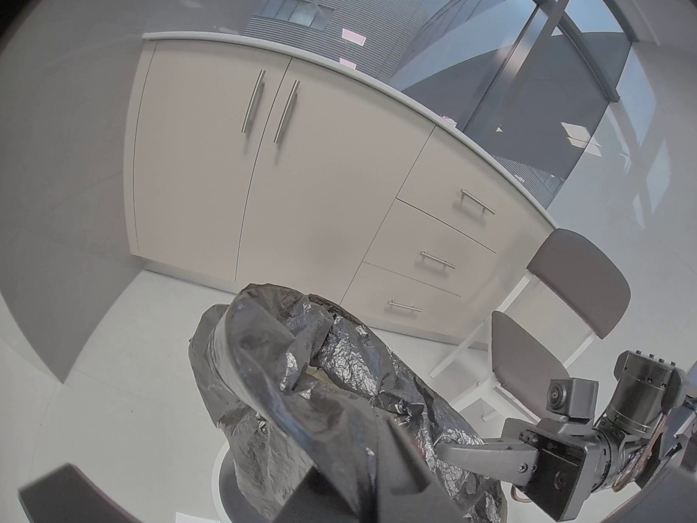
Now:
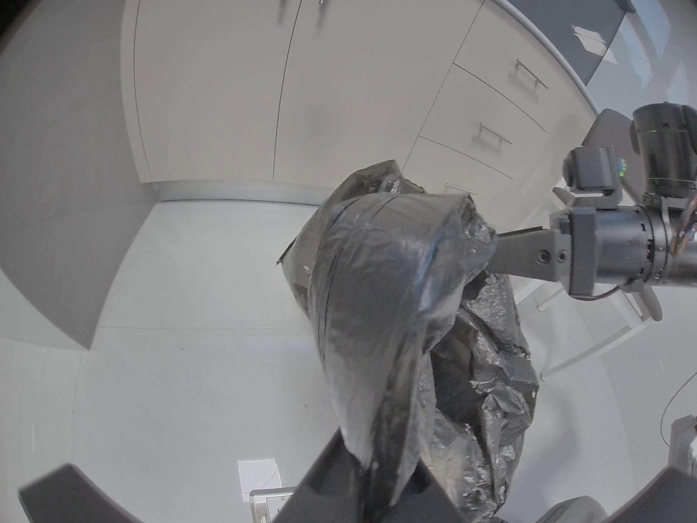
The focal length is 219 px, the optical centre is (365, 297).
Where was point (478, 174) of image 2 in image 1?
[423, 293]
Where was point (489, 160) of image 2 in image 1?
[434, 281]
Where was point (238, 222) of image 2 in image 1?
[202, 309]
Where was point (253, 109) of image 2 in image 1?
[221, 224]
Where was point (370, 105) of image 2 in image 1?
[317, 234]
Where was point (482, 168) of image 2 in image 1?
[427, 288]
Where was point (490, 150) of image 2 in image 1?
[434, 273]
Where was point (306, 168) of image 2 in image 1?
[262, 277]
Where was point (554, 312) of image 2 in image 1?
[501, 421]
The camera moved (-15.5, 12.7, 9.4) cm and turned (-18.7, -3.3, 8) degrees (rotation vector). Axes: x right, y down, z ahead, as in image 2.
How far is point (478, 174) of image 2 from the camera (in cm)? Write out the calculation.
Match in image 1: (423, 293)
Lens distortion: too large to triangulate
Depth by eye ≈ 66.0 cm
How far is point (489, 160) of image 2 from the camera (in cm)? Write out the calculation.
Match in image 1: (434, 281)
Lens distortion: too large to triangulate
Depth by eye ≈ 61.4 cm
